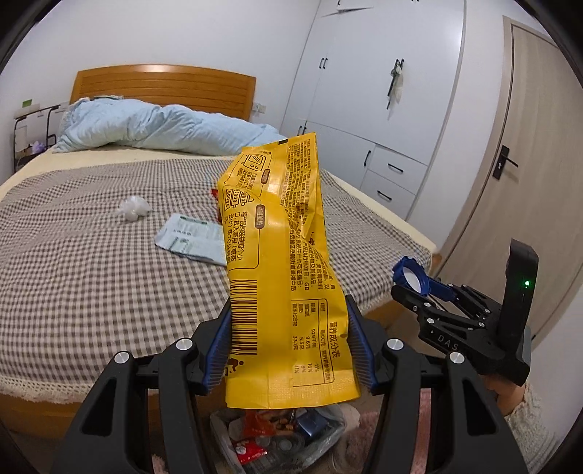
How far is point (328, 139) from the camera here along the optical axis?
5.699 ft

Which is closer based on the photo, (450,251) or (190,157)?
(190,157)

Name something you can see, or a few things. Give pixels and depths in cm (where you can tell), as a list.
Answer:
- wooden door (510,182)
- upright yellow snack wrapper (281,263): 10.4 cm

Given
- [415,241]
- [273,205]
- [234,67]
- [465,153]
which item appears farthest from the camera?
[234,67]

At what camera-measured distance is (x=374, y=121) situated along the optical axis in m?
1.33

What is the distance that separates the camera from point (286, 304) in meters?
0.10

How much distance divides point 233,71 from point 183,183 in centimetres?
181.8

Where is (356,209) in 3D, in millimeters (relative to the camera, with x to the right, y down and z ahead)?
(252, -133, 796)

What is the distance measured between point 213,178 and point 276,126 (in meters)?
1.88

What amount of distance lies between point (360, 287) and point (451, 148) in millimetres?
1150

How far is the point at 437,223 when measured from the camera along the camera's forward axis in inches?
43.76

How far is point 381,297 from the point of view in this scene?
44.3 cm

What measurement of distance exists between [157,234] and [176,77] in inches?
74.59

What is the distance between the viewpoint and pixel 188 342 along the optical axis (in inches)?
2.84

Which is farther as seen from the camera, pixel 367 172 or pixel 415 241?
pixel 367 172

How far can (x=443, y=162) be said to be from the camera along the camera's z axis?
101.1 centimetres

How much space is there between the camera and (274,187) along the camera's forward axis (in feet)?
0.41

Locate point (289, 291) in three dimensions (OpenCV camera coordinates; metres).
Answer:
(0.000, 0.021, 0.102)
